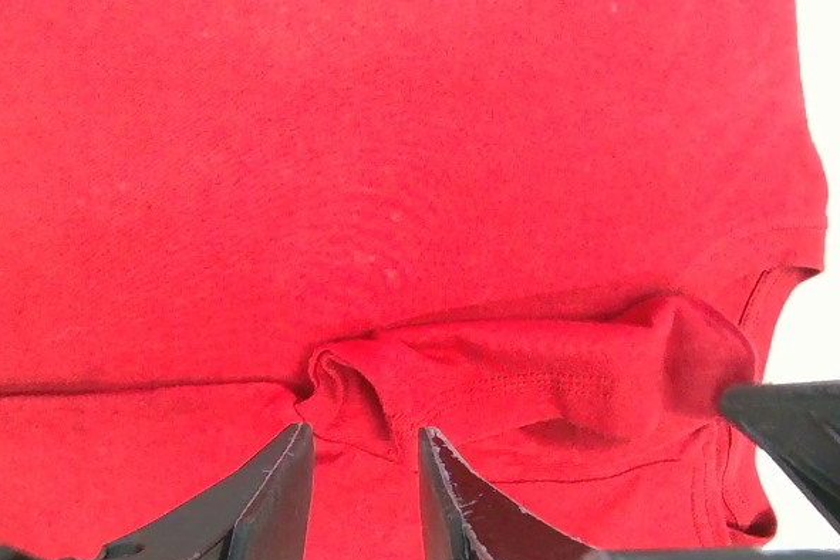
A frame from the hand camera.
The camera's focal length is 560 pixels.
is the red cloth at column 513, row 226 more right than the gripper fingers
Yes.
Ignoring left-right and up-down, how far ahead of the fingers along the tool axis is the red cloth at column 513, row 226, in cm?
Approx. 11.4 cm.
